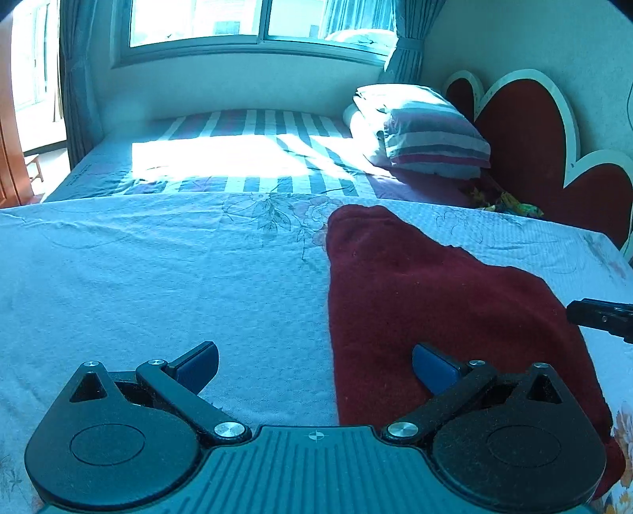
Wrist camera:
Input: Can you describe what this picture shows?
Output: A black gripper is held over a bed in a sunlit bedroom, with a piece of fabric laid out on the pale cover and pillows near the headboard.
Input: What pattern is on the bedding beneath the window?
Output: Stripes
Input: I'd like to know the distance between the dark red garment at (427, 300) and the spot at (376, 361). Give it in m.
Output: 0.051
Input: What's the depth of the spot at (333, 116) in this frame? Give it in m.
Output: 1.615
Input: Figure out the depth difference between the spot at (318, 54) and the closer dark red garment at (427, 300)
Give it in m.
Output: 1.193
Input: Is the spot at (536, 316) nearer to the camera than the spot at (313, 438), or the other way round?
Output: spot at (313, 438)
